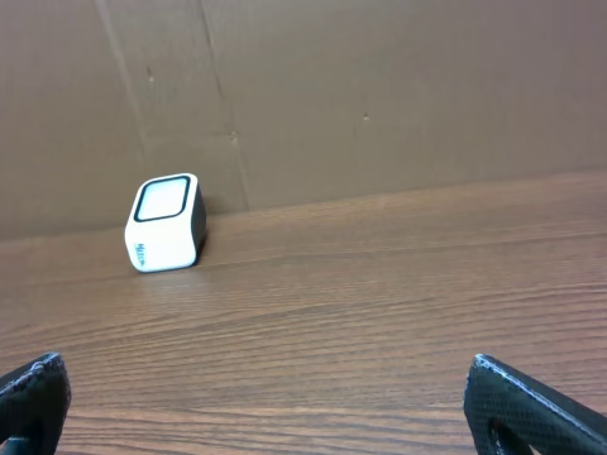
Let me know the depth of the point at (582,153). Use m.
about 0.582 meters
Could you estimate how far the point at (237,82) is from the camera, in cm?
about 57.1 centimeters
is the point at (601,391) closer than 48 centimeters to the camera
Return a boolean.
true
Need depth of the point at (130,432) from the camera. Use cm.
about 30.3 centimeters
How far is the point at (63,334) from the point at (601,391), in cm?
about 48.1 centimeters
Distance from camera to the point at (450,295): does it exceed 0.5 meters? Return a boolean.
false
